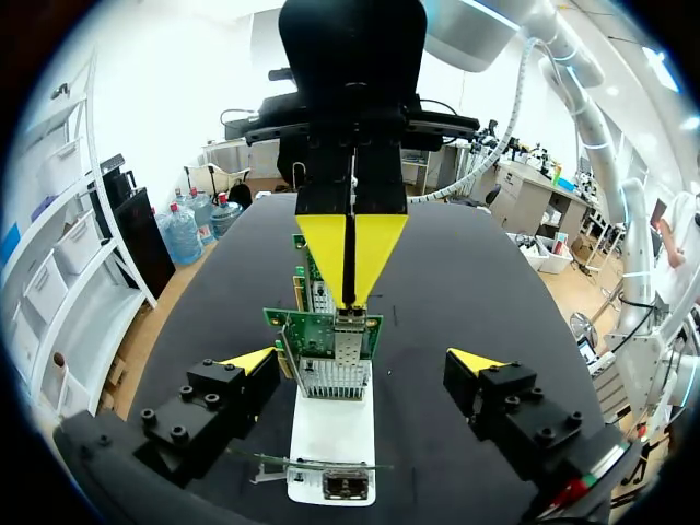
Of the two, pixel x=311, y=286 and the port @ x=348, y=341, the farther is pixel x=311, y=286.
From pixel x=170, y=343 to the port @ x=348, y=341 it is 11 inches.
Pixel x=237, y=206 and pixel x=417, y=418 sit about 64 inches from each other.
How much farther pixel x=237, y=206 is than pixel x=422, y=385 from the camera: 46 inches.
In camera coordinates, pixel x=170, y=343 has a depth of 9 inches.
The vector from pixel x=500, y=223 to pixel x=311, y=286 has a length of 79 inches.
